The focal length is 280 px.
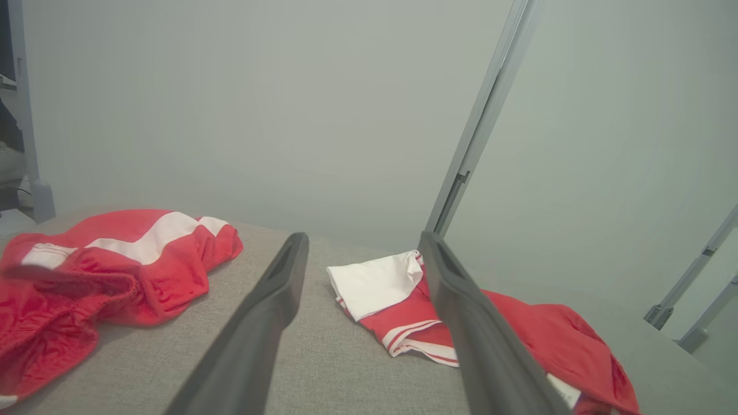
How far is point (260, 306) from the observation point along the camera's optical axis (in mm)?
71

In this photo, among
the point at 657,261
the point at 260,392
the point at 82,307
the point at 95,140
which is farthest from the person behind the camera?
the point at 657,261

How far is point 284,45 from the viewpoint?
1.895 ft

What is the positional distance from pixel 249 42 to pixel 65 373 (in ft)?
1.99

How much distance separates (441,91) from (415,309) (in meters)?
0.53

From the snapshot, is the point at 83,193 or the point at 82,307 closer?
the point at 82,307

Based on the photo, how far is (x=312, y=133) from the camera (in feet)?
2.15

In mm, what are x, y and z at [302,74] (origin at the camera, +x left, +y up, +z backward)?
(144, 314, -604)

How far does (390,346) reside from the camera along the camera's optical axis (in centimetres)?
27.6

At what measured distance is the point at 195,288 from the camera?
27.2 centimetres

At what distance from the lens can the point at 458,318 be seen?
0.241ft

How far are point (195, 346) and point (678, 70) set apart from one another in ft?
3.82

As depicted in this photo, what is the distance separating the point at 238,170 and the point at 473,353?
70.2cm

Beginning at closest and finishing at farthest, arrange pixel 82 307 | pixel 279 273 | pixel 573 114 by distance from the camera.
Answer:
pixel 279 273
pixel 82 307
pixel 573 114

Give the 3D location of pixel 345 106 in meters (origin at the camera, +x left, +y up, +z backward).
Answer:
(0.057, 0.260, -0.642)

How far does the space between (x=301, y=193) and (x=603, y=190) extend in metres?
0.86

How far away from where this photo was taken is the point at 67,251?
20.6 cm

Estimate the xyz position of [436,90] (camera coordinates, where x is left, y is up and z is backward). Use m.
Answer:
(-0.154, 0.303, -0.656)

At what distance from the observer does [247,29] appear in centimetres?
55.5

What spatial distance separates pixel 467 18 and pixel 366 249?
550 millimetres

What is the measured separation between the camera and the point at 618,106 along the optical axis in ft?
2.34

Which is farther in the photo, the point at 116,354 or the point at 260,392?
the point at 116,354

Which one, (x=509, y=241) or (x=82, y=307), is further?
(x=509, y=241)
